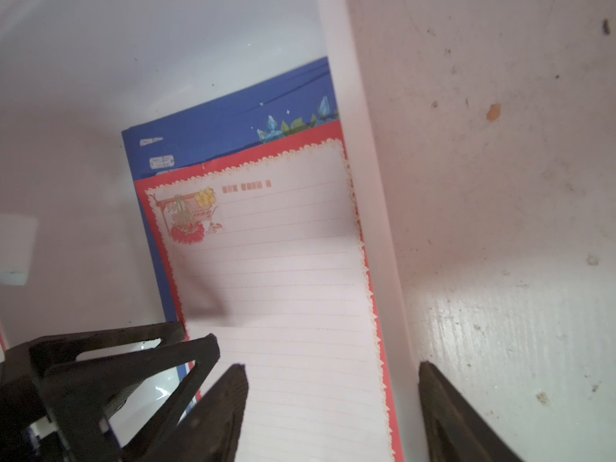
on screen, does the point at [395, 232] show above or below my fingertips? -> The point at [395, 232] appears above the fingertips in the frame.
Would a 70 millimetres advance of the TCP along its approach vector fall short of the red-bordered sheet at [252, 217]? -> yep
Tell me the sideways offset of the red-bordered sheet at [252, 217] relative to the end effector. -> For the red-bordered sheet at [252, 217]: 55 millimetres left.
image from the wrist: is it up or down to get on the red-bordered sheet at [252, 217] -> Up from the camera's view.
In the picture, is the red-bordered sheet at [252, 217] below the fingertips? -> Nope.
